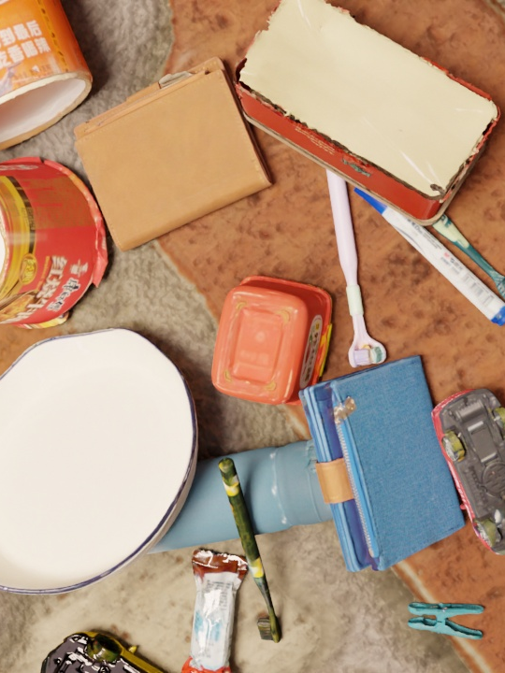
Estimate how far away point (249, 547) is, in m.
0.61
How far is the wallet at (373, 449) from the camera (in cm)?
60.3
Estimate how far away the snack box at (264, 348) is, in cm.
61.9
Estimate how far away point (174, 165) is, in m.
0.64
